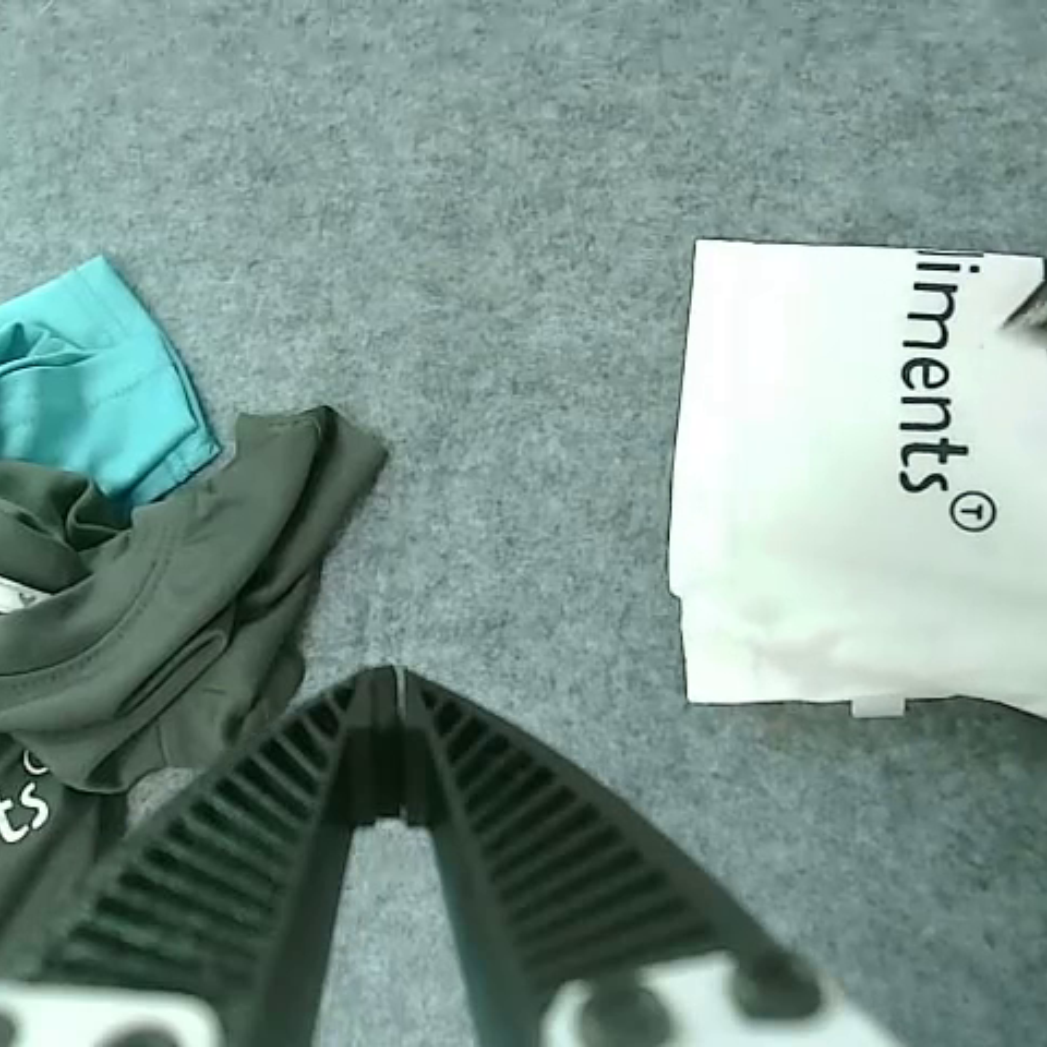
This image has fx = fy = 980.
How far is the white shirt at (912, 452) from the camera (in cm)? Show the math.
Real size: about 13.8 cm
Endpoints: (912, 249), (912, 699)
Size in pixels = 699 - 249 = 450 px
Distance = focal length * real size / size in pixels = 980 * 13.8 / 450 = 30.1 cm
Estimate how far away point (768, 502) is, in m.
0.298
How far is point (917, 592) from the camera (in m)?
0.282
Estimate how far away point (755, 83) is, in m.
0.334
